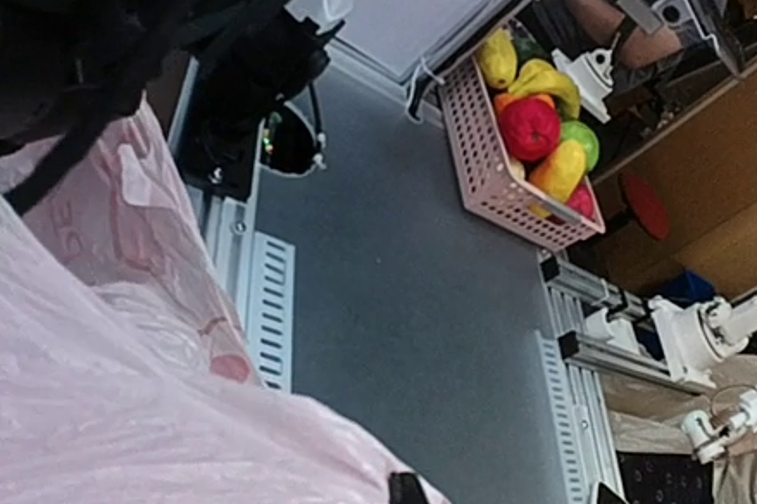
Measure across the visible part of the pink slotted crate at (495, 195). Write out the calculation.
Actual size: about 26.1 cm
Edge pixels: (441, 100), (565, 248)
Size in pixels = sqrt((565 - 441)^2 + (248 - 100)^2) = 193 px
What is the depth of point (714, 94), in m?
2.337
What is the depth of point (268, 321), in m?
0.425
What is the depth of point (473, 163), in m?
0.692
